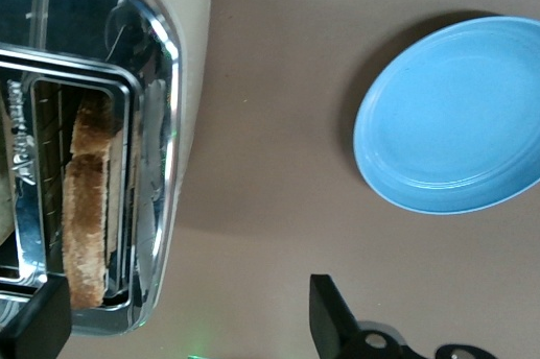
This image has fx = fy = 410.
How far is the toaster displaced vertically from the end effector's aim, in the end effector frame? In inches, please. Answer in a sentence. Measured in the wrist cam image, the toaster's vertical distance from the end effector's aim line is 4.5 inches up.
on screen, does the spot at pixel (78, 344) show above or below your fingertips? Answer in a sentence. The spot at pixel (78, 344) appears below the fingertips in the picture.
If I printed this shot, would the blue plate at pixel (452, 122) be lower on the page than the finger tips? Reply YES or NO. NO.
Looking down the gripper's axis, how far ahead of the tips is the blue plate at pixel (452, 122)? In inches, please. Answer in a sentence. The axial distance from the jaws to the blue plate is 8.5 inches.
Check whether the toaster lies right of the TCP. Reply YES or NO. NO
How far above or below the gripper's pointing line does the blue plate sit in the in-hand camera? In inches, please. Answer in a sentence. Measured in the wrist cam image, the blue plate's vertical distance from the end effector's aim line is 2.1 inches up.
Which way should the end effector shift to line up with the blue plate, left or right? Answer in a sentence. The side of the gripper that the blue plate is on is the right.
